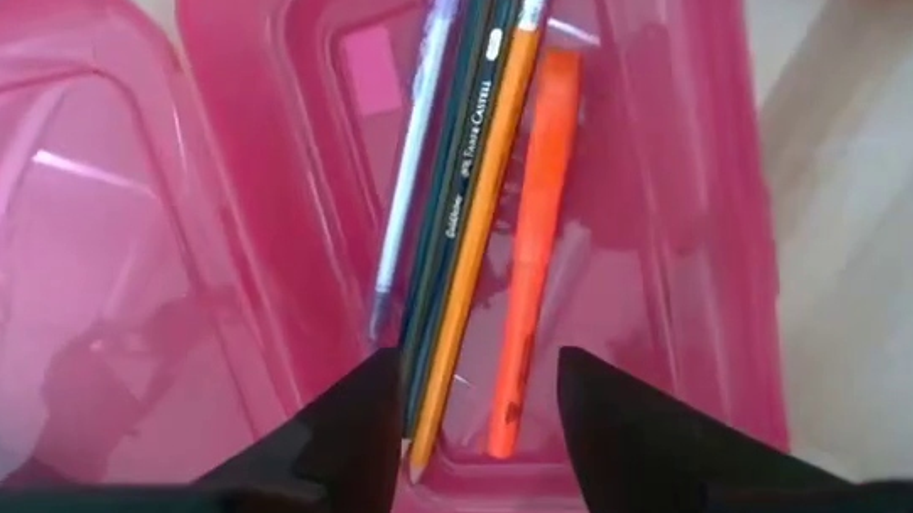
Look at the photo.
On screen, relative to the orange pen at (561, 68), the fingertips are lower.
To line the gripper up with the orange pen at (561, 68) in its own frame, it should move 2.6 centimeters to the right and 5.9 centimeters up.
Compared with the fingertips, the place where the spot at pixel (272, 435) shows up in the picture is lower.
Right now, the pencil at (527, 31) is 10.1 centimeters from the gripper tips.
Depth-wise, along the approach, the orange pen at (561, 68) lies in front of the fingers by 6.8 centimeters.
